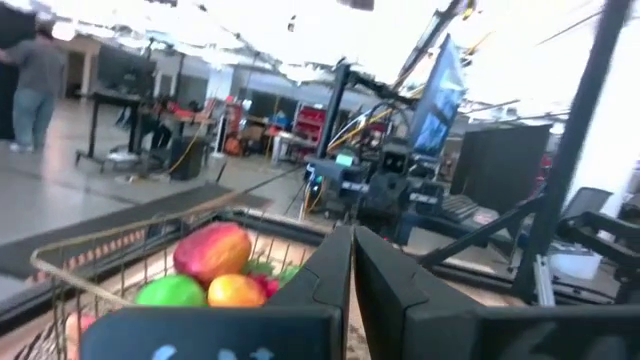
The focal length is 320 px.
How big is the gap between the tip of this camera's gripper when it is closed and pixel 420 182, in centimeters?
51.4

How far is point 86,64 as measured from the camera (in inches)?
171.69

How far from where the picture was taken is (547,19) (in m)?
3.20

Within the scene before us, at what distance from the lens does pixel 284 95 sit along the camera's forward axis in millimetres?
4619

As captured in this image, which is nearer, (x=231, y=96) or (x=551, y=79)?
(x=551, y=79)

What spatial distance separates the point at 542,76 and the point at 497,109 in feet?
1.78

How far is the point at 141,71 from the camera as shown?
12.990 feet

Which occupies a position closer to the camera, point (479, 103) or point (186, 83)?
point (479, 103)

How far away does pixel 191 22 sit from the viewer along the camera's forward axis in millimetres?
4253

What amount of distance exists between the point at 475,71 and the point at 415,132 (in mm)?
3455

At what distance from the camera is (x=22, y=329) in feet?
0.99

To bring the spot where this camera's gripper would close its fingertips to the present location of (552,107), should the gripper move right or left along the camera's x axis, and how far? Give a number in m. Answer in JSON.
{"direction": "right", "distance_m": 2.472}

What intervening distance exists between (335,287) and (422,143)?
56.9 centimetres

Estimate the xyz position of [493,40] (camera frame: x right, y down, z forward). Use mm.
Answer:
(1786, -1509, 3363)

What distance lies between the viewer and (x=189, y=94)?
181.38 inches

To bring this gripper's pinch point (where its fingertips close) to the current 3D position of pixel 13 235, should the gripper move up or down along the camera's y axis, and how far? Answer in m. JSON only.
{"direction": "down", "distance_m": 0.286}

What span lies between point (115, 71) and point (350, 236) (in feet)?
15.05

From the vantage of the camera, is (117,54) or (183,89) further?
(183,89)

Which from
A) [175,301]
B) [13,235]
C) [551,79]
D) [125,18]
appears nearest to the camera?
[175,301]

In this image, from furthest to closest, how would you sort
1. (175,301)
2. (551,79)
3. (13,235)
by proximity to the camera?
(551,79)
(13,235)
(175,301)

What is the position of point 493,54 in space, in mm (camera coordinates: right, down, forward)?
(1815, -1384, 3420)

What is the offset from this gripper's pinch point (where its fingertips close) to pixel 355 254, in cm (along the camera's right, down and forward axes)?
(-0.1, 0.1, -1.9)

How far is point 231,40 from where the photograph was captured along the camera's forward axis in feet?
14.41

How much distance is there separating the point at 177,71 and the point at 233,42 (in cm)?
93.0

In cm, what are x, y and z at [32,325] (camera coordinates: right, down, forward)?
(-27.8, 13.5, 30.7)

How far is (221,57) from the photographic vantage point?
15.001ft

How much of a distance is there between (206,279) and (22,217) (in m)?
2.62
